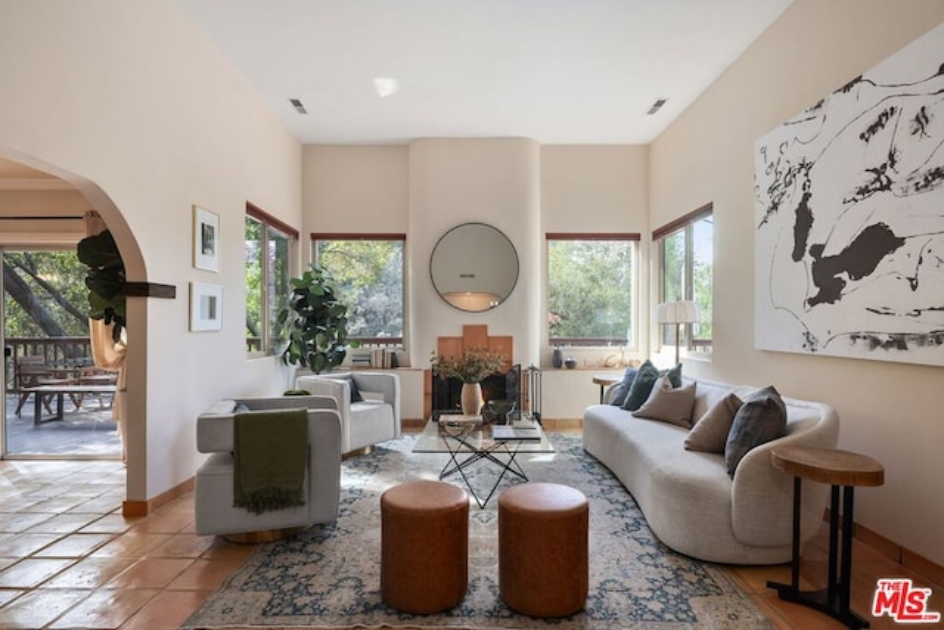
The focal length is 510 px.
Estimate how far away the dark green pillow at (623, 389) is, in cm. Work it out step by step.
Edge pixels: (629, 367), (613, 406)
Physical size ~ 40.1 cm
Size in pixels = sqrt((629 - 613)**2 + (406 - 367)**2) = 42 px
Depth = focal length * physical size / size in pixels = 510 * 40.1 / 42 = 486.9 cm
